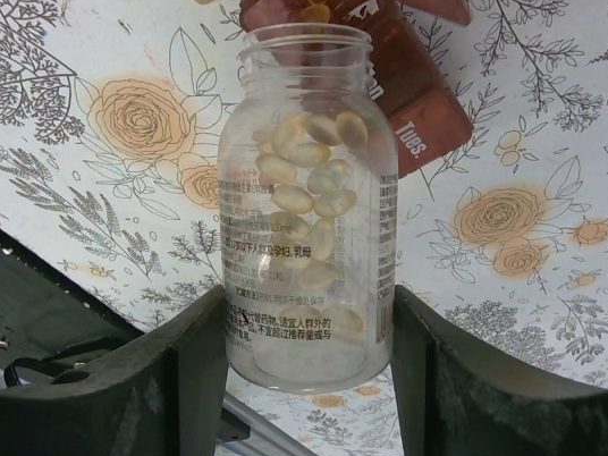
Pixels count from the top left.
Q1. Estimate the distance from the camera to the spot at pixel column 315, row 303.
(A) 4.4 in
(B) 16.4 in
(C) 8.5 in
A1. A

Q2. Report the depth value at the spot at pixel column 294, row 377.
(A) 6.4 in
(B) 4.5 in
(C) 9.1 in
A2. B

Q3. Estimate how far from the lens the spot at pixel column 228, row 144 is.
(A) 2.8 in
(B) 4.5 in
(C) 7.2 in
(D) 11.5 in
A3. B

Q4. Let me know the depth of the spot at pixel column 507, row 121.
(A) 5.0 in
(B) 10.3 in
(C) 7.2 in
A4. C

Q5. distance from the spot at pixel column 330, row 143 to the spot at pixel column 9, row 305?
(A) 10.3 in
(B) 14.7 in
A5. A

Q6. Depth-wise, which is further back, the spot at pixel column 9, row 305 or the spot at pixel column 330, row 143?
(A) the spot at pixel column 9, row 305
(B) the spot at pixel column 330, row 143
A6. A

